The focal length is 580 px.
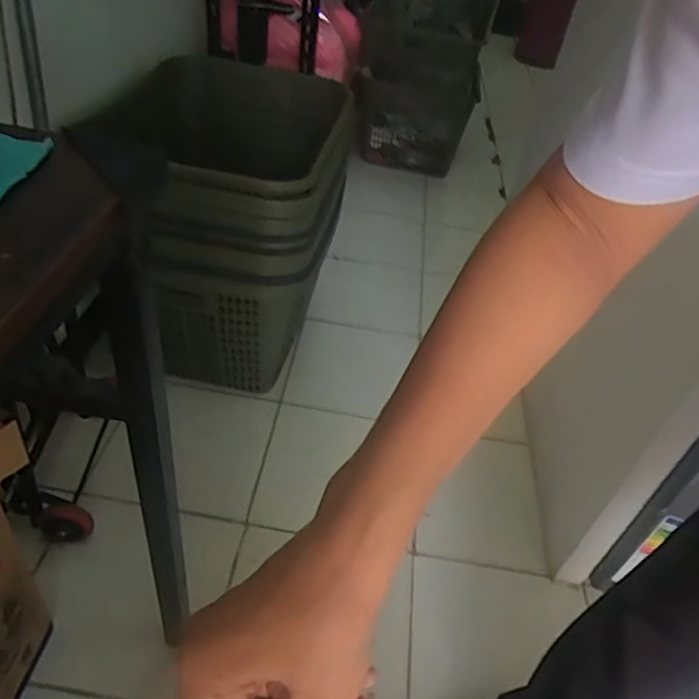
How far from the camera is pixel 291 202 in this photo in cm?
92.7

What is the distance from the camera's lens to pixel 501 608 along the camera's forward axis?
1.00m

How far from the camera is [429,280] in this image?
162.4 cm

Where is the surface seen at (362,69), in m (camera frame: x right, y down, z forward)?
(0.046, -0.978, 2.036)

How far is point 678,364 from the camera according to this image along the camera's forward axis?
2.215 ft

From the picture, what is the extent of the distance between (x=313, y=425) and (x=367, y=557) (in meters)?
1.00

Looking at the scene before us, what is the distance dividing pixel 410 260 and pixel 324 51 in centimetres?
71.2

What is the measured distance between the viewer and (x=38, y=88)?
0.95 meters

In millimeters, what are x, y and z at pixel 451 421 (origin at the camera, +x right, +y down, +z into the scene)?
(47, 34, 269)

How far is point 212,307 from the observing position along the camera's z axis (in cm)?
107.3

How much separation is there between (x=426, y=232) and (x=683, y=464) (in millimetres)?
1480

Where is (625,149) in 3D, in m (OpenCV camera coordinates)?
(0.120, -0.087, 0.253)

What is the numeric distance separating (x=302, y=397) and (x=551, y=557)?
1.873 feet

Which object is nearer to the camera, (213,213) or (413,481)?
(413,481)

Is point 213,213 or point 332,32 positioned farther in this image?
point 332,32

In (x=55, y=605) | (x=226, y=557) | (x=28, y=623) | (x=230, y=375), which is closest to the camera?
(x=28, y=623)

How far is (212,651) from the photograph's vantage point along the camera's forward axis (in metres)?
0.23

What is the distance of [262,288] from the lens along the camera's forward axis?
1.00 meters

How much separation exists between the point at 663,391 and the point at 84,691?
0.87 meters

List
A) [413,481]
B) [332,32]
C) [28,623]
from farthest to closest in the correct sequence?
[332,32] > [28,623] > [413,481]

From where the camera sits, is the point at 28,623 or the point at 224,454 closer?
the point at 28,623

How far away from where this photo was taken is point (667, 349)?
2.180 feet

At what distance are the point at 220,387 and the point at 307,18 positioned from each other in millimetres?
1102
